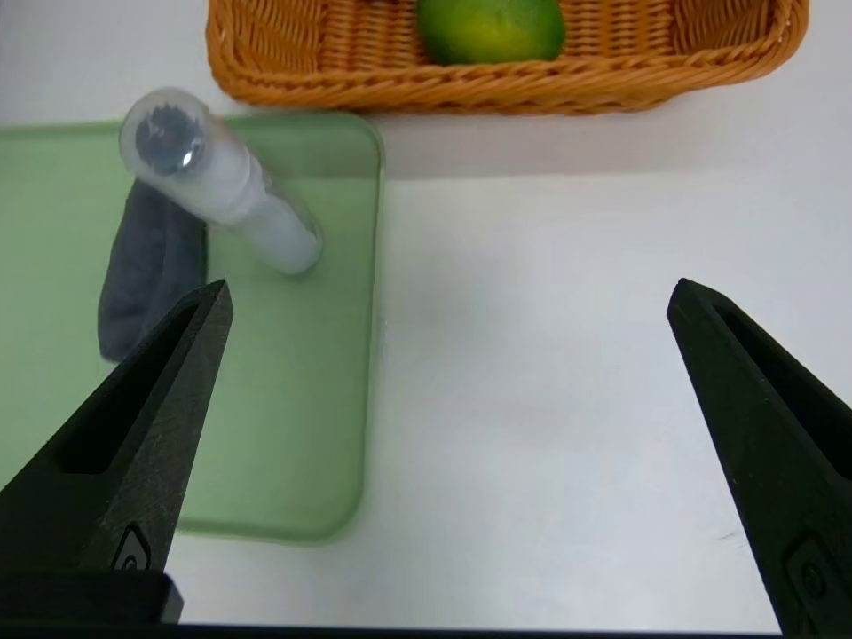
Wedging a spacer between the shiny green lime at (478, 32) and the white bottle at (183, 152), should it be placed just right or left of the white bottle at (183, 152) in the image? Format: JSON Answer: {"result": "right"}
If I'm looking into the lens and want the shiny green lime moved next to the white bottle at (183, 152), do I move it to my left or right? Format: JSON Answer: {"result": "right"}
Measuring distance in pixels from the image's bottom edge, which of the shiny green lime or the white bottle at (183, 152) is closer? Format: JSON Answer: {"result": "the white bottle"}
